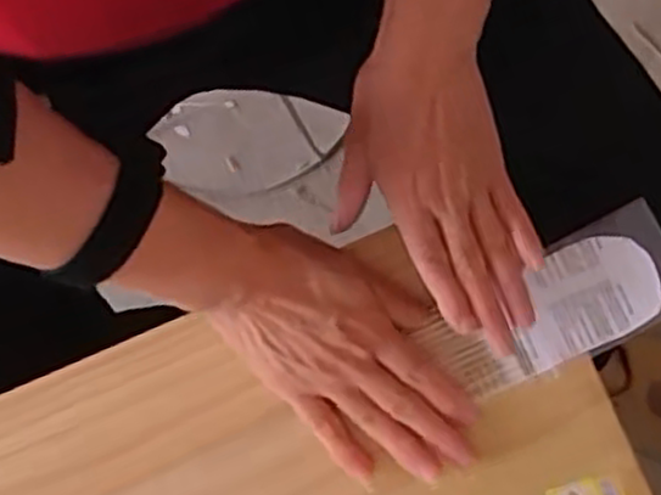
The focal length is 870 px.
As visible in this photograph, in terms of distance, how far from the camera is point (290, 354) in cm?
46.7

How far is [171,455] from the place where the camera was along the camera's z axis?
50.6cm

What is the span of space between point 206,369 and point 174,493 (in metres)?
0.068

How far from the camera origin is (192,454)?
1.659ft

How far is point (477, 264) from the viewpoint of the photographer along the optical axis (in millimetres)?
461

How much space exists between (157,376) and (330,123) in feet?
1.837

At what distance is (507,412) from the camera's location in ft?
1.581

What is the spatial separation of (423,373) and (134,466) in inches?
6.62

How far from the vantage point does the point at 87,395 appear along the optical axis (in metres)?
0.510

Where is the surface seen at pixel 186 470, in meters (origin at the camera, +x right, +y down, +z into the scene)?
(-0.077, 0.122, 0.504)

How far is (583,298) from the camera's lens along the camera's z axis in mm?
485

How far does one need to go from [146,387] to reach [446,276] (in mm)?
181

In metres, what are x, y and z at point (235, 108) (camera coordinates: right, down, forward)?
(-0.107, -0.161, 1.010)

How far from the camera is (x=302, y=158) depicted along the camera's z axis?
1003 mm

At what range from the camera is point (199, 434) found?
506 mm

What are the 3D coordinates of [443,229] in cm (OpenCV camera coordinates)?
(6.1, -1.0, 45.9)
